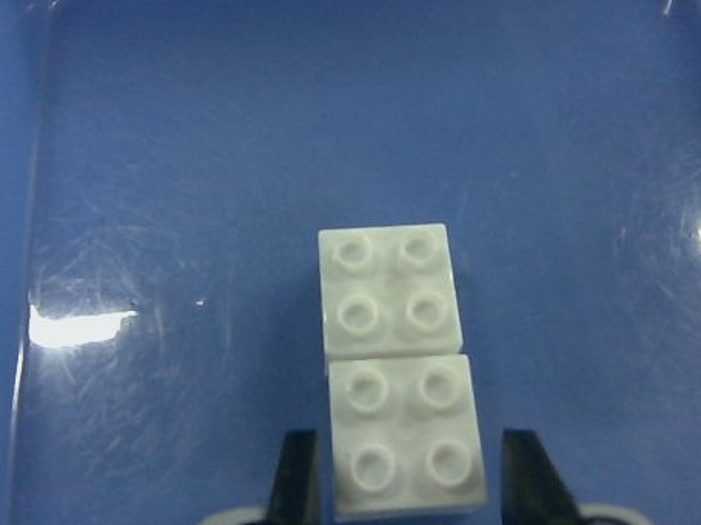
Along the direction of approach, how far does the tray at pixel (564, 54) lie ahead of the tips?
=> Approximately 8.5cm
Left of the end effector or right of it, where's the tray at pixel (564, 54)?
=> Right
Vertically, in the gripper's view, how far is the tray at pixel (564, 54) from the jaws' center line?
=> Up 10.1cm
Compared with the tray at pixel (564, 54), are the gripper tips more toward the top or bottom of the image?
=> Bottom
